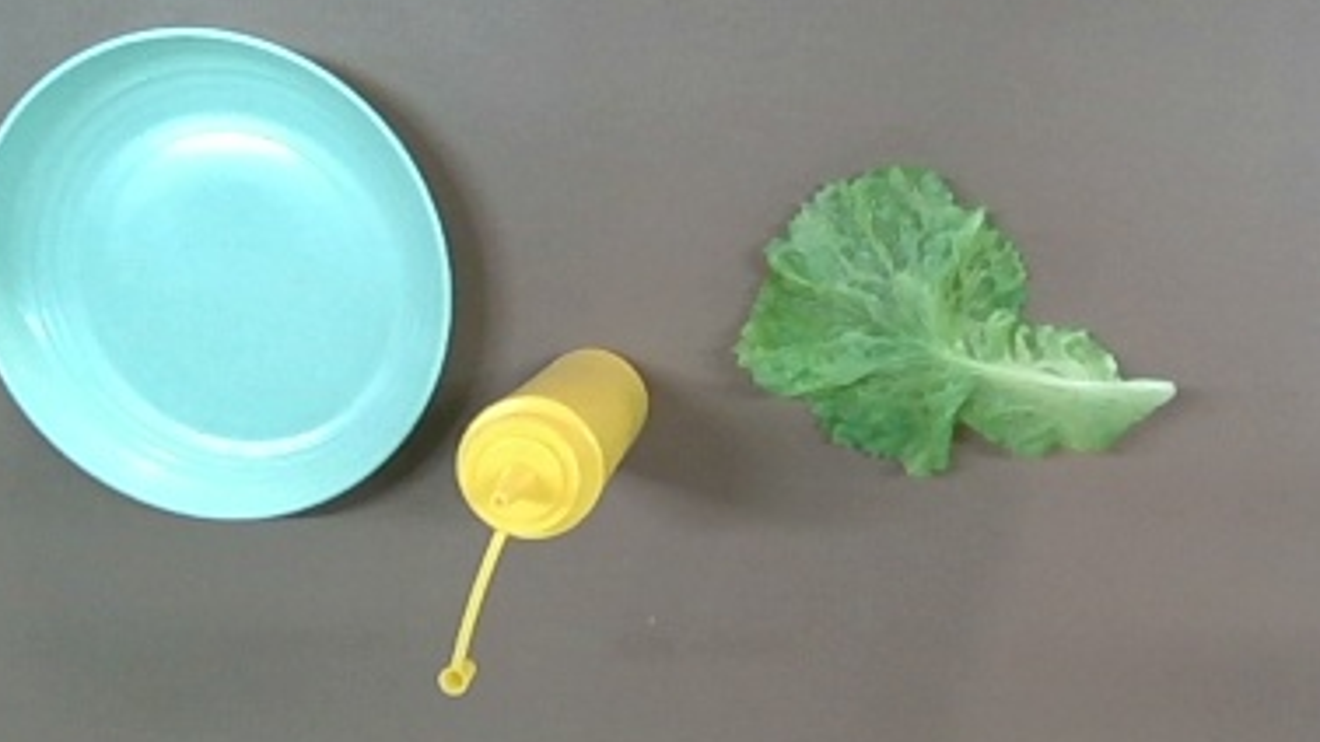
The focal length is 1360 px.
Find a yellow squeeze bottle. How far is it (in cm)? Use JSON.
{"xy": [544, 456], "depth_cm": 43.1}
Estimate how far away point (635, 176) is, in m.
0.560
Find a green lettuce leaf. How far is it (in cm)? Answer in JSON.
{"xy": [936, 323], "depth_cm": 55.1}
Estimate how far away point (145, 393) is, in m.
0.575
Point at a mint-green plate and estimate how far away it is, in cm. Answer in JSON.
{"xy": [211, 274], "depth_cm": 56.5}
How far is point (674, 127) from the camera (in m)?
0.556
